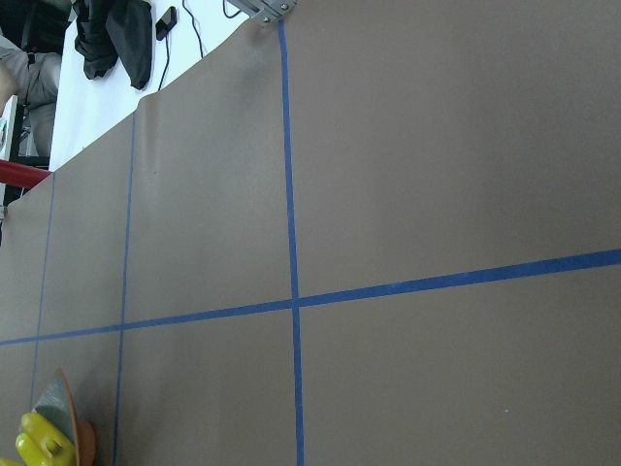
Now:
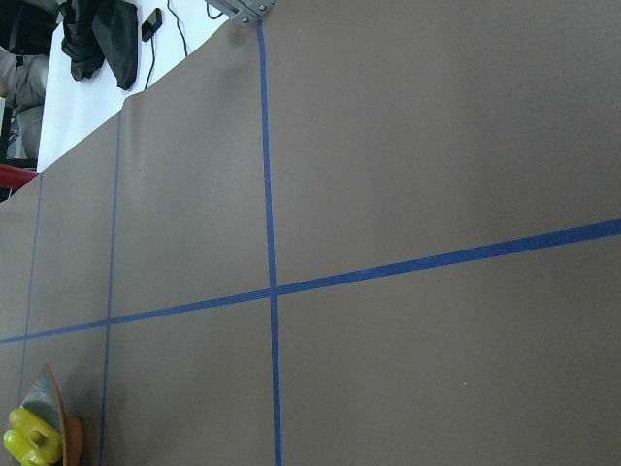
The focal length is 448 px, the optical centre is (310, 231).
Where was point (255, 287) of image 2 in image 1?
[277, 297]
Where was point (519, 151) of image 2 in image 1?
[566, 162]
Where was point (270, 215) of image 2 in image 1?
[292, 222]
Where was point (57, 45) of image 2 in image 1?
[70, 43]
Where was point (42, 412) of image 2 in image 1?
[54, 417]
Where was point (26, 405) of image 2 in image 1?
[39, 409]
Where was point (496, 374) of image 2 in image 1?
[540, 400]
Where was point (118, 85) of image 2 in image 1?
[132, 85]
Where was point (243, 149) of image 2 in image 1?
[263, 153]
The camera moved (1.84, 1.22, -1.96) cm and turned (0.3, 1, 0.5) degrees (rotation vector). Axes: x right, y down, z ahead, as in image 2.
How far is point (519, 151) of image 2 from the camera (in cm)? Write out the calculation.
Match in image 1: (566, 162)
Lens distortion: small
Without the rotation = (566, 162) rotated by (-0.3, -1, -0.5) degrees = (555, 163)
Disparity in x = 555 - 519 = 36 px
Pixels from centre = 555 - 310 = 245 px
Depth = (focal length × move right - pixels from centre × move ahead) / disparity = (448 × 1.84 - 245 × (-1.96)) / 36 = (824.32 - (-480.2)) / 36 = 1304.52 / 36 = 36.2 cm
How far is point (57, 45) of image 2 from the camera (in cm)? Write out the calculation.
Match in image 1: (70, 43)
Lens distortion: small
Without the rotation = (70, 43) rotated by (-0.3, -1, -0.5) degrees = (59, 46)
Disparity in x = 59 - 57 = 2 px, too small to triangulate
Depth ≈ 151.0 cm
